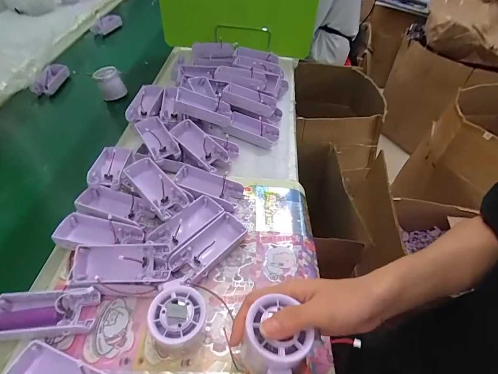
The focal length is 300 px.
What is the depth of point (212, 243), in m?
0.397
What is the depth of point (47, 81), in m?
0.721
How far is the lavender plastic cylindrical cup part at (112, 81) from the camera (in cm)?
69.4
